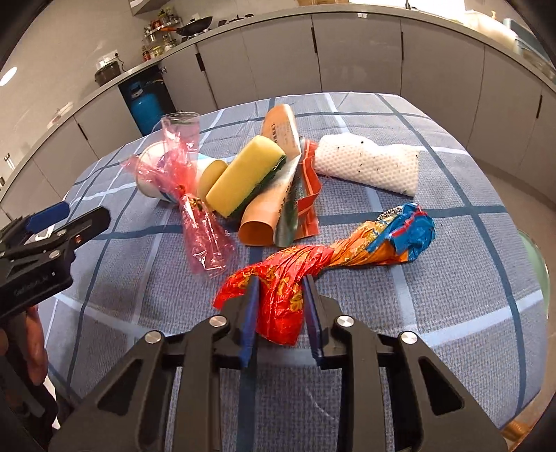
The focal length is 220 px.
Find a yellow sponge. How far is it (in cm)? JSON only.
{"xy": [243, 174], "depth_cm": 15.5}
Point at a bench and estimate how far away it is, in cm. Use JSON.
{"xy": [451, 313], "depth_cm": 10.2}
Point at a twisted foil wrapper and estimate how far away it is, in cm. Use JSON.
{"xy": [323, 264], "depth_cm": 12.9}
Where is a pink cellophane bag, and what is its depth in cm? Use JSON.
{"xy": [194, 215], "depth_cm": 14.6}
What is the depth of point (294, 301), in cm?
11.0
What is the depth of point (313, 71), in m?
0.900
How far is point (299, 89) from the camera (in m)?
1.023
